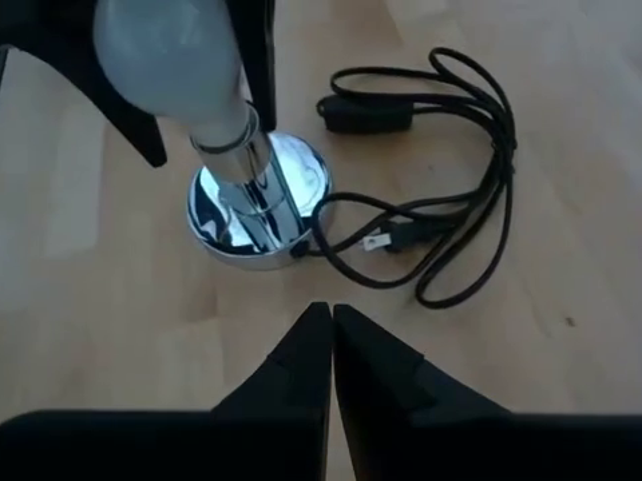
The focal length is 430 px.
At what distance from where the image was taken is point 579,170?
0.923 feet

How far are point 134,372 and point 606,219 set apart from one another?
0.30 metres

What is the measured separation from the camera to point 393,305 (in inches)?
10.11

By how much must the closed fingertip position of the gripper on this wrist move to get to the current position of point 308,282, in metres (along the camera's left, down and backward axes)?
(0.010, 0.007, -0.160)

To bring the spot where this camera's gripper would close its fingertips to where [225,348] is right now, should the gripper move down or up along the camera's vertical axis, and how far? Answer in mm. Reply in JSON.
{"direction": "down", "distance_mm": 46}

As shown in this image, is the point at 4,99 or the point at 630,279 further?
the point at 4,99

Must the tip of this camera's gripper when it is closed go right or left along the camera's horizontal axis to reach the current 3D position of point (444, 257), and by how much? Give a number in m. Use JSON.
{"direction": "right", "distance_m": 0.071}

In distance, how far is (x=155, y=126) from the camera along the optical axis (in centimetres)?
19.8

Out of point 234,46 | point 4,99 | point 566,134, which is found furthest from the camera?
point 4,99

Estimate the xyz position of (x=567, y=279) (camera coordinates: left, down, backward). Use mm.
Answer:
(-137, 22, -251)

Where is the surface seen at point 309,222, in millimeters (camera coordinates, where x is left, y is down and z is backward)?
(8, -11, -272)

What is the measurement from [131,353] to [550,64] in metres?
0.35

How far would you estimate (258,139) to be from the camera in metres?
0.22

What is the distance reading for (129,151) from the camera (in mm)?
346

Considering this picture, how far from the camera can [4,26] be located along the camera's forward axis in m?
0.15

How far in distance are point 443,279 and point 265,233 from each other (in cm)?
11.0

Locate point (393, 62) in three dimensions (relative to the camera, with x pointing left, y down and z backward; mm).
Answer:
(-57, -141, -349)

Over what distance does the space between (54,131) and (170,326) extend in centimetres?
23.5

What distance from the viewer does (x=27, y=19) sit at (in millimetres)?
155

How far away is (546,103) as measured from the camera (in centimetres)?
30.9

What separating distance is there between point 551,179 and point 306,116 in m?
0.17

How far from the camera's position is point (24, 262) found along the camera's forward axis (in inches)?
12.09

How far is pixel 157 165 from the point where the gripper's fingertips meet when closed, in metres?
0.14

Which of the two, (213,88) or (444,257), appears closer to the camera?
(213,88)

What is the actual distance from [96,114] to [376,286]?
0.976 feet

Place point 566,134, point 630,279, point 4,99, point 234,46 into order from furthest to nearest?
point 4,99
point 566,134
point 630,279
point 234,46

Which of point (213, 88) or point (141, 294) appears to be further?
point (141, 294)
